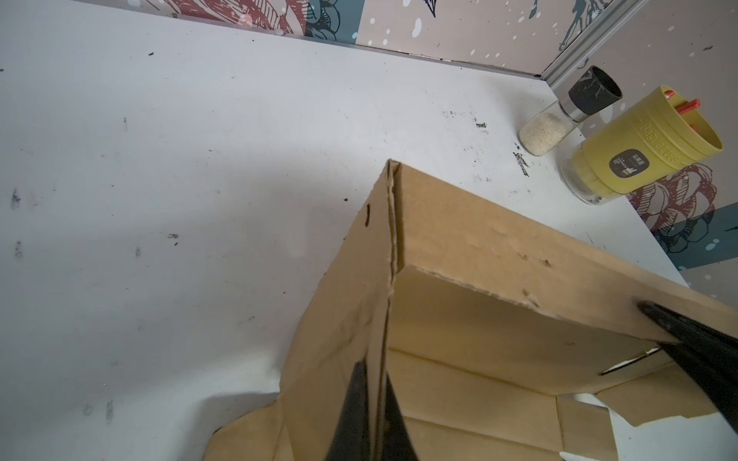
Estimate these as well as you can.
the lid @ [595, 92] est. width ... 6.6 cm
the yellow cup camera distance ... 37.3 cm
